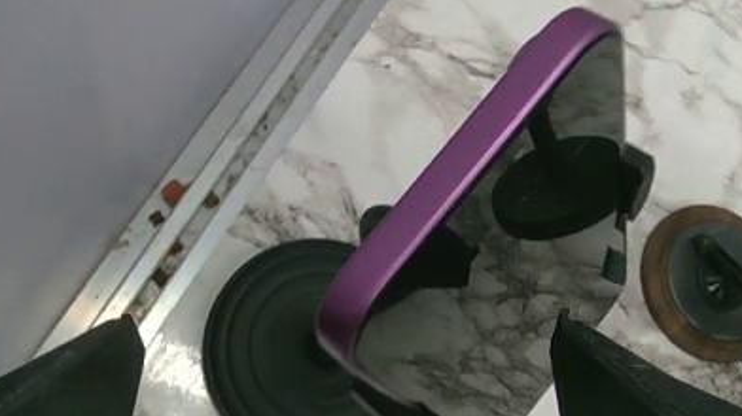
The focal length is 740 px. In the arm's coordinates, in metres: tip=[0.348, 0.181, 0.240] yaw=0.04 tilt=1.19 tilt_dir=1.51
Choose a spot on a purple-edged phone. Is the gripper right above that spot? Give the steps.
Purple-edged phone: pixel (494, 241)
Spot straight below the gripper: (344, 340)
Gap right in the picture ≈ 0.021 m
Gap up in the picture ≈ 0.013 m
Picture right, in the arm's axes = (cos(yaw), sin(yaw)) = (cos(0.04), sin(0.04)) = (0.999, 0.040)
Picture up, in the arm's axes = (-sin(yaw), cos(yaw)) = (-0.040, 0.999)
Move = gap right * picture right + gap up * picture up = 0.021 * (0.999, 0.040) + 0.013 * (-0.040, 0.999) = (0.020, 0.014) m
Goal = tip + move = (0.348, 0.181) + (0.020, 0.014) = (0.368, 0.195) m
Length of the move = sqrt(0.020^2 + 0.014^2) = 0.024 m
Lined up (within 0.02 m)? 0.024 >= 0.02, so no
